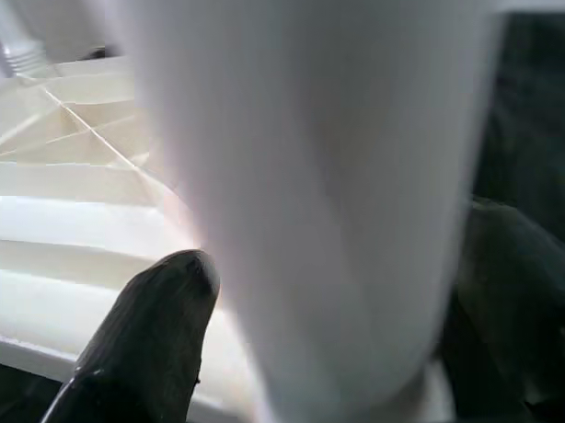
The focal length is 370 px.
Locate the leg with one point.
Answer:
(308, 173)

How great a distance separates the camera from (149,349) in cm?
7.1

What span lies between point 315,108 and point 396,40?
0.048 feet

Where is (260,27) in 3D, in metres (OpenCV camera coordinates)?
(-0.003, -0.025, 0.051)

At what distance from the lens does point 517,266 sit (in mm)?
67

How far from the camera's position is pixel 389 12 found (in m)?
0.050

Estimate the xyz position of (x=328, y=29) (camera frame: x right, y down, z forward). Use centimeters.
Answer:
(0.6, -2.4, 4.9)

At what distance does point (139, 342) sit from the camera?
0.072 m

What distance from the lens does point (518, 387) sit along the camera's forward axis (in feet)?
0.224

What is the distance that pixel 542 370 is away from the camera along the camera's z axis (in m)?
0.063

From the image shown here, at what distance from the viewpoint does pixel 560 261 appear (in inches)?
2.59

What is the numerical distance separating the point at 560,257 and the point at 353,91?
0.049 m

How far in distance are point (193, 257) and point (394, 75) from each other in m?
0.062

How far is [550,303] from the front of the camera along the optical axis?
64 mm
